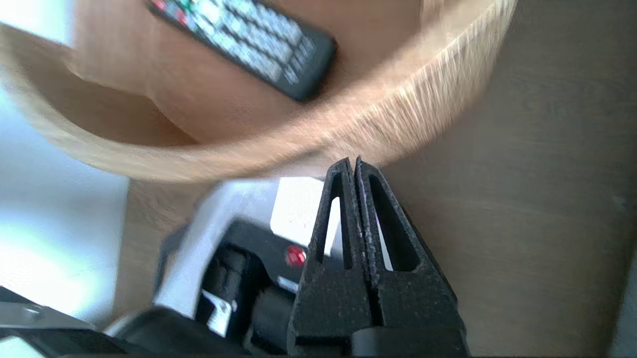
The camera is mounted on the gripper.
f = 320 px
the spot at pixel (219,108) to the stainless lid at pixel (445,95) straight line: Not in frame
the spot at pixel (65,254) depth: 0.92 m
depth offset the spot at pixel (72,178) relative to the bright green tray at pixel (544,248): Not in view
the spot at pixel (107,278)/the spot at pixel (177,92) closer to camera: The spot at pixel (177,92)
farther from lens, the spot at pixel (582,272) or the remote control: The spot at pixel (582,272)
